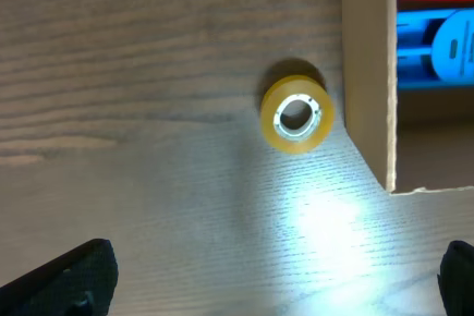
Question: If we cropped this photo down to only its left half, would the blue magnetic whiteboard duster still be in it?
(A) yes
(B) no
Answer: (B) no

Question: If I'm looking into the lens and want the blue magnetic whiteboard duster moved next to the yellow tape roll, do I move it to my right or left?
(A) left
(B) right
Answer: (B) right

